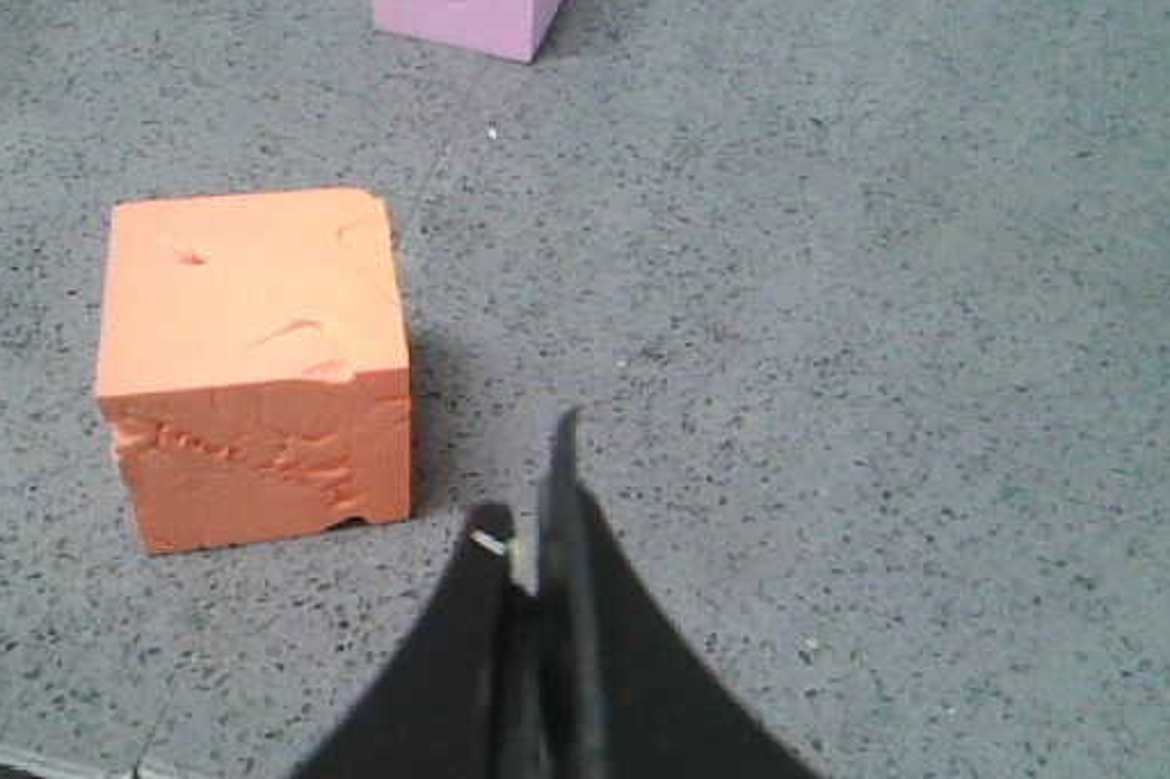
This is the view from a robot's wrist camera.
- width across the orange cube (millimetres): 63
